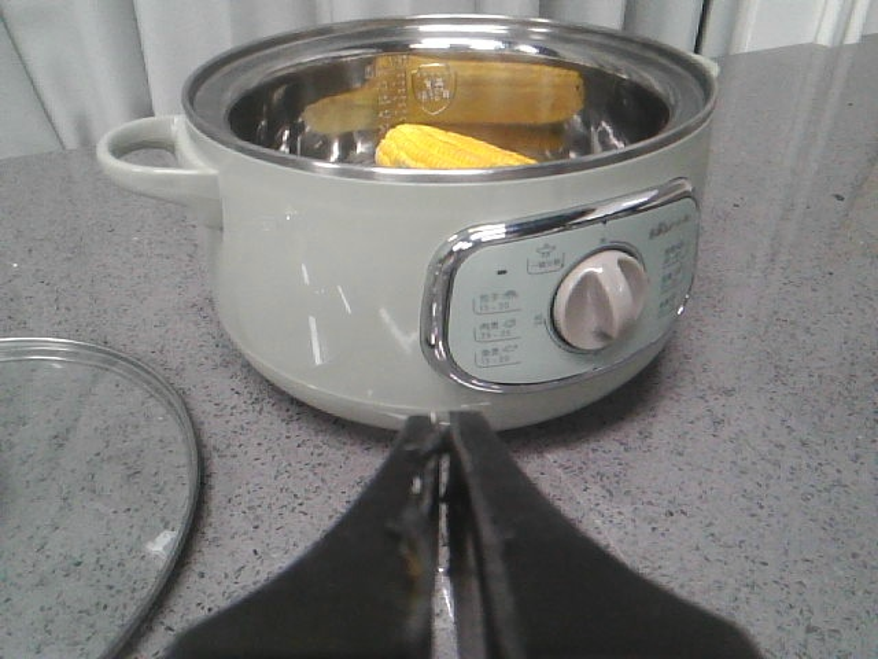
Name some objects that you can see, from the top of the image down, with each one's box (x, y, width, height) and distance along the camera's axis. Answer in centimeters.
1. electric cooking pot: [97, 15, 619, 415]; 23.9 cm
2. yellow corn cob: [302, 55, 282, 80]; 41.4 cm
3. yellow corn cob: [376, 124, 159, 45]; 40.2 cm
4. glass lid: [0, 339, 200, 320]; 31.5 cm

